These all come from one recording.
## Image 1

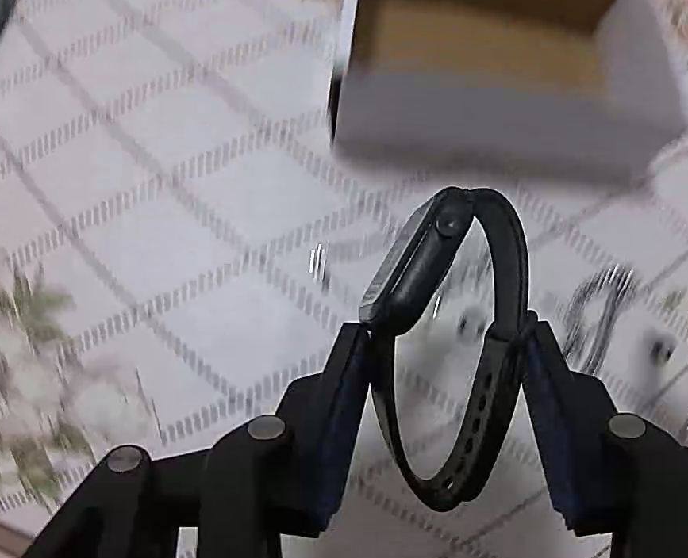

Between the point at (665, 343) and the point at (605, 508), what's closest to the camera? point at (605, 508)
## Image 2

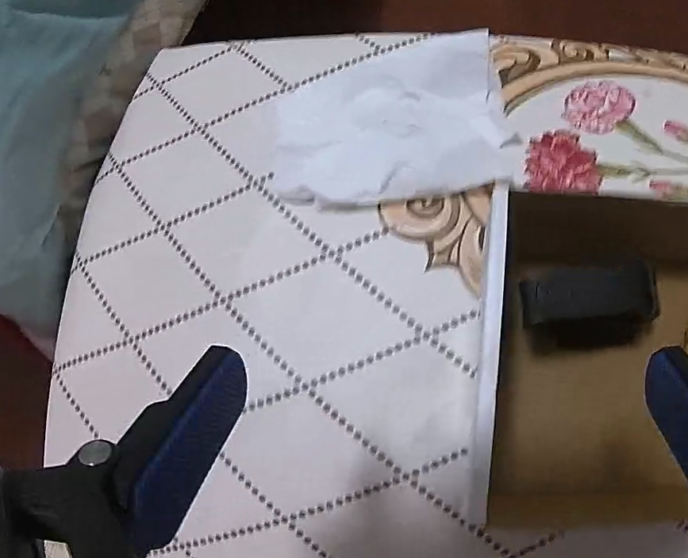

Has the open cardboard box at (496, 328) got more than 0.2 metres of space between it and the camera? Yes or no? no
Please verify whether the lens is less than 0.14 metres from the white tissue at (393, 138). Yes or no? no
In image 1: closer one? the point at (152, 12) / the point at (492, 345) point at (492, 345)
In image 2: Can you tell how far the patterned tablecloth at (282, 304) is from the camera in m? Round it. 0.25
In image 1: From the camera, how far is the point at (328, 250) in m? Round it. 0.24
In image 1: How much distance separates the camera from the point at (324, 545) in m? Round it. 0.21
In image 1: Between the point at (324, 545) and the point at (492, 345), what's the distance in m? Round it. 0.15
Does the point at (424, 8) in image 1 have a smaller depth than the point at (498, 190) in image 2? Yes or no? no
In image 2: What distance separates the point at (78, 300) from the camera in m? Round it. 0.27
